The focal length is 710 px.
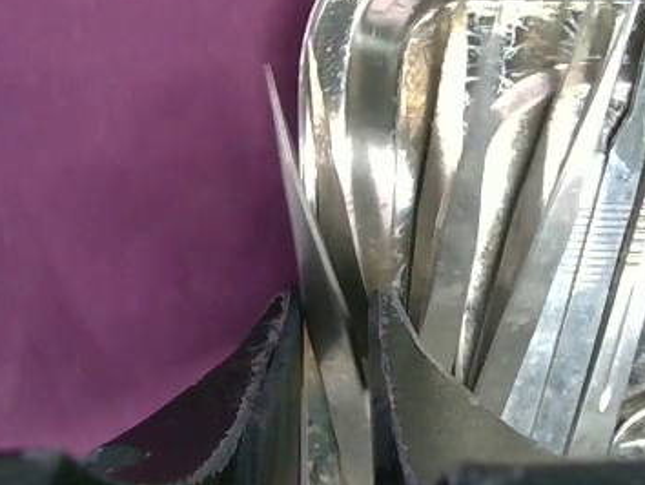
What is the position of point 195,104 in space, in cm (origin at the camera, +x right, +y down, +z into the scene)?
(-2.3, -2.5, 12.8)

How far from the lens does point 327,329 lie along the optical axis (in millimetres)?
150

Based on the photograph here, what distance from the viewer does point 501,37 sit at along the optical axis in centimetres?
13.8

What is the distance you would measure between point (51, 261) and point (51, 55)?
0.038 m

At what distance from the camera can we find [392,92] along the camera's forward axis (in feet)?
0.457

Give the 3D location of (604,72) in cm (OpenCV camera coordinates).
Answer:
(5.9, -3.6, 14.3)

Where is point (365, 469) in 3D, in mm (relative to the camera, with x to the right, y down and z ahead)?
(10, 51, 165)

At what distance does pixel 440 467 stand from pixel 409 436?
0.038ft

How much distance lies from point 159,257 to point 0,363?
0.036m

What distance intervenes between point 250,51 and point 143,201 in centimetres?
3.4

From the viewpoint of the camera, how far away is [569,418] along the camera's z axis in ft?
0.577

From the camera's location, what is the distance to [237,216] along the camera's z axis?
13.9 cm

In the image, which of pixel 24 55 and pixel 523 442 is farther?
pixel 24 55

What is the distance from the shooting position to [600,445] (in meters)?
0.182

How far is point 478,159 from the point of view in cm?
14.6

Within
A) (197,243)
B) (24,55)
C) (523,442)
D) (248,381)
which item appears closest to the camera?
(523,442)

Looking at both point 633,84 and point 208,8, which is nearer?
point 208,8

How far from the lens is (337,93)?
13.3 centimetres

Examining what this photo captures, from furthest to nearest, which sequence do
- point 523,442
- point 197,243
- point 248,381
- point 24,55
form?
point 197,243
point 24,55
point 248,381
point 523,442

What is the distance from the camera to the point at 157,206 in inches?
5.31

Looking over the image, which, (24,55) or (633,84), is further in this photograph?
(633,84)

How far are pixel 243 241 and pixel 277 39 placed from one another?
0.040 metres
